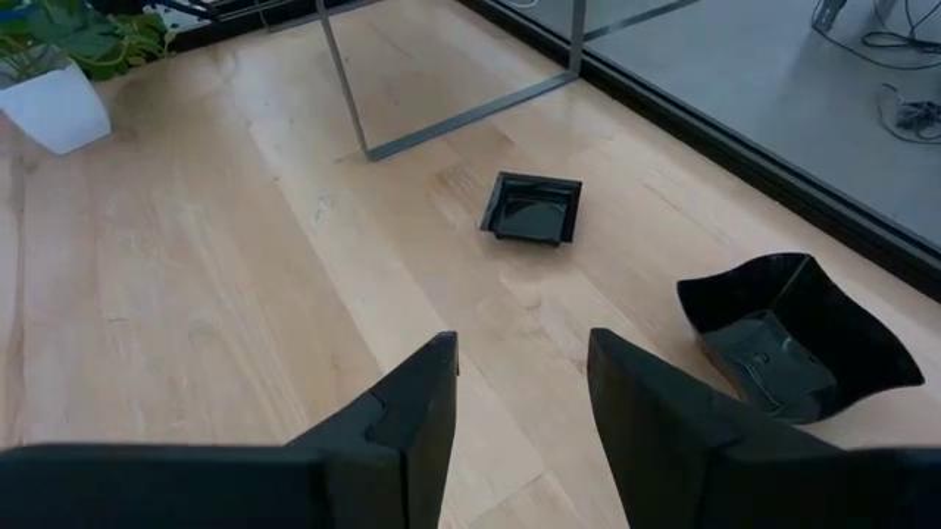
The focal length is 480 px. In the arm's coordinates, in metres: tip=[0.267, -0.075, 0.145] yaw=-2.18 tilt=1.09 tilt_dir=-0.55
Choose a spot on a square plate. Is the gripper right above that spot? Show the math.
Square plate: at (532, 206)
Spot straight below the gripper: (530, 520)
Gap right in the image: about 0.018 m
Gap up in the image: about 0.204 m
Image right, in the arm's axes = (cos(yaw), sin(yaw)) = (cos(-2.18), sin(-2.18)) = (-0.572, -0.820)
Image up, in the arm's axes = (-sin(yaw), cos(yaw)) = (0.820, -0.572)
Move = gap right * image right + gap up * image up = 0.018 * (-0.572, -0.820) + 0.204 * (0.820, -0.572) = (0.157, -0.131) m
Target = tip + move = (0.267, -0.075) + (0.157, -0.131) = (0.424, -0.206) m
Length of the move = sqrt(0.157^2 + (-0.131)^2) = 0.204 m
Lined up (within 0.02 m)? 0.204 >= 0.02, so no
